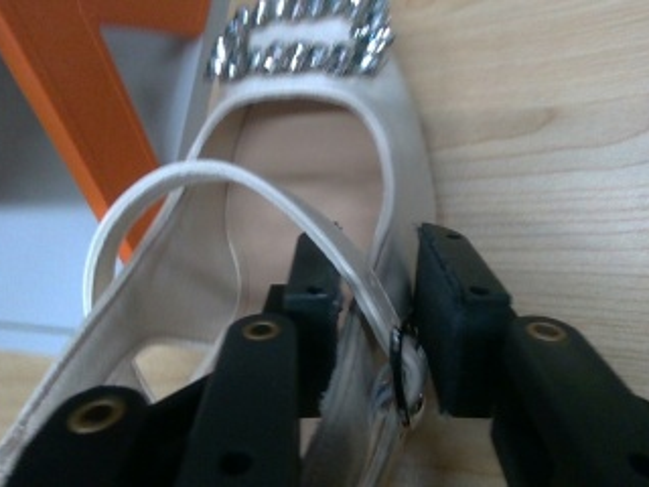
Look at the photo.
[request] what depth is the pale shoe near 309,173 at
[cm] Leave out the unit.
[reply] 16.4
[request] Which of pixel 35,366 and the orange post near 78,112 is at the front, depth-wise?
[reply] orange post near 78,112
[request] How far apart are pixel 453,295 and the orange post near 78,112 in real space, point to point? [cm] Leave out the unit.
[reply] 12.2
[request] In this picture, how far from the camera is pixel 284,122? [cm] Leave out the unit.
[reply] 17.2
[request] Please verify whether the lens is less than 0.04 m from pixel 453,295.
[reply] no
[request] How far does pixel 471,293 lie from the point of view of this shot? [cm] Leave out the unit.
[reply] 7.4
